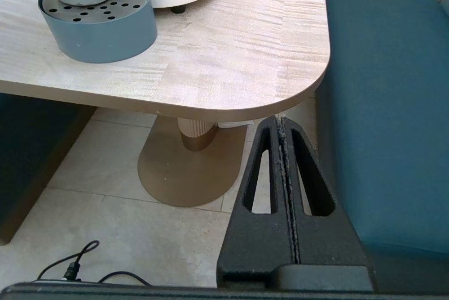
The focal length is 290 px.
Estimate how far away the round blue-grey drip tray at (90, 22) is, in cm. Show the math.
Physical size ≈ 11.4 cm
Opposite edges: (50, 30), (153, 11)
Apparent size = √((153 − 50)² + (30 − 11)²) = 105 px
Distance = focal length × physical size / apparent size = 290 × 11.4 / 105 = 31.5 cm
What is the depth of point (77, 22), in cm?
29.9
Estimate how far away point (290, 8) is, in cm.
46.6
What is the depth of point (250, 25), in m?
0.427
